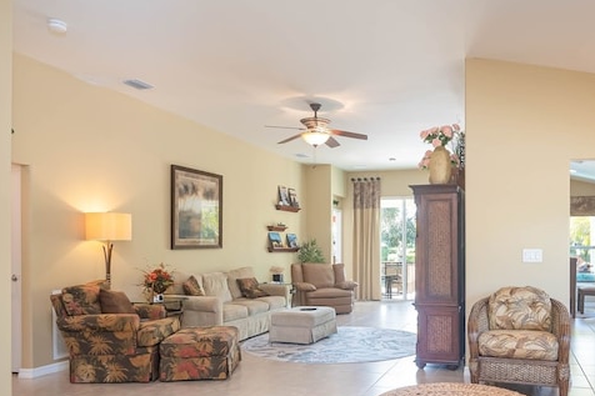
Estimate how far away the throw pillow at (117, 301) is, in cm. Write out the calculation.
Edges: (99, 303), (132, 303)
True span ≈ 31.8 cm
Apparent span = 132 − 99 = 33 px
Focal length ≈ 490 px
Distance = focal length × true span / apparent span = 490 × 31.8 / 33 = 472.2 cm
